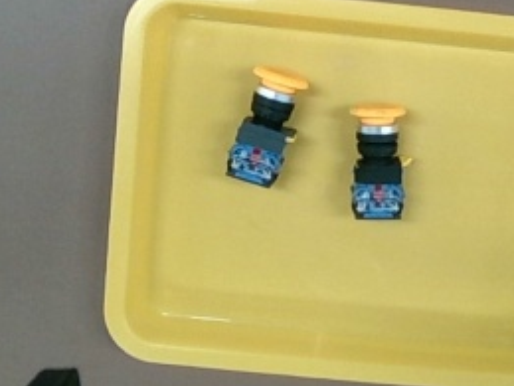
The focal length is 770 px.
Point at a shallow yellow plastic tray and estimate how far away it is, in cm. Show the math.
Location: (232, 274)
Edges: (335, 377), (372, 3)
Apparent size = sqrt((372 - 335)**2 + (377 - 3)**2) = 376 px
Physical size ~ 26.3 cm
Distance = focal length * physical size / apparent size = 770 * 26.3 / 376 = 53.9 cm
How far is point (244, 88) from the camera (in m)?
0.55
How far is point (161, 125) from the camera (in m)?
0.55
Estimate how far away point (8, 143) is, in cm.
54.7
